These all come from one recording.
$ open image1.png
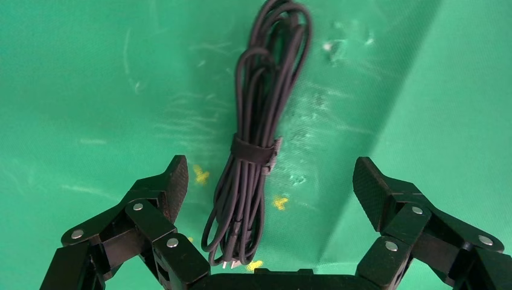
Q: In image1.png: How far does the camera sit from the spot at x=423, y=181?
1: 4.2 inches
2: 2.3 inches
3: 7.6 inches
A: 3
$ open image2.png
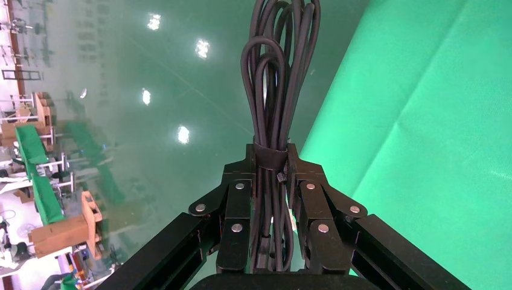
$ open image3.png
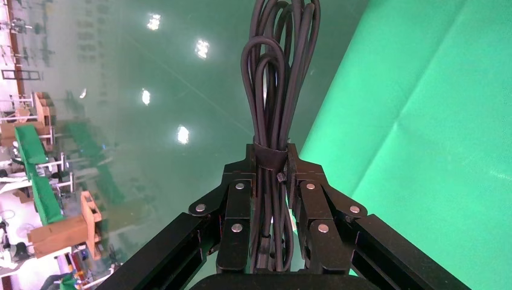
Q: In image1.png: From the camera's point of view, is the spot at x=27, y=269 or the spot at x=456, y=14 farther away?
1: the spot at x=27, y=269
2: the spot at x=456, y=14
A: 1
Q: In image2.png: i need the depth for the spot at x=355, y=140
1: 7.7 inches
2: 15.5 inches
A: 2
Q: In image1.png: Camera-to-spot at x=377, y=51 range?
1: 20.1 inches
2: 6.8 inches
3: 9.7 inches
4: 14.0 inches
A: 2
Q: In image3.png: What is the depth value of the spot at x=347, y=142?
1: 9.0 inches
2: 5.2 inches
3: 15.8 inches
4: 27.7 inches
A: 3
